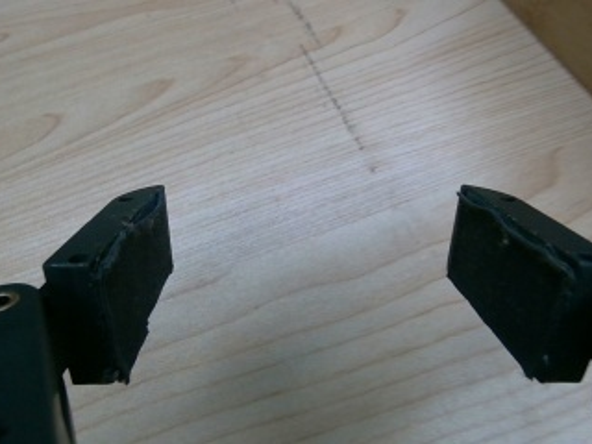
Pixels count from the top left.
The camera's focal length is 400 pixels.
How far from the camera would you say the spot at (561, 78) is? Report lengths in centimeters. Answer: 18 cm
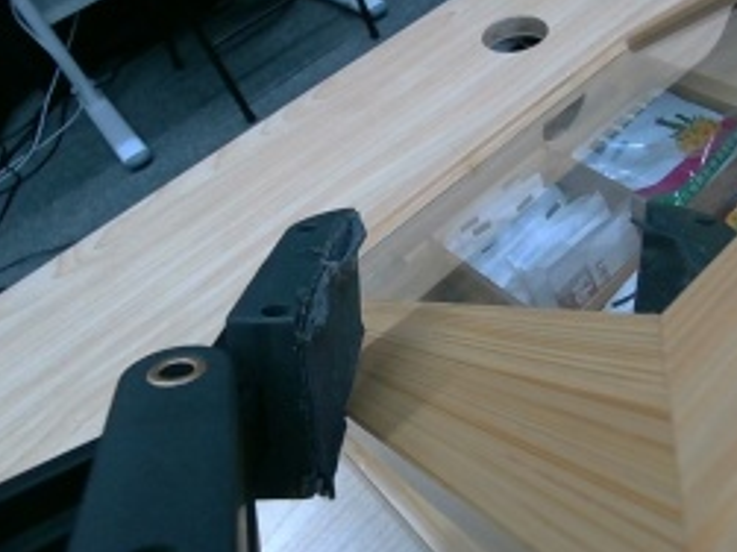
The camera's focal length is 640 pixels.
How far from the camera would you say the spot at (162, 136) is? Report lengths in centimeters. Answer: 177 cm
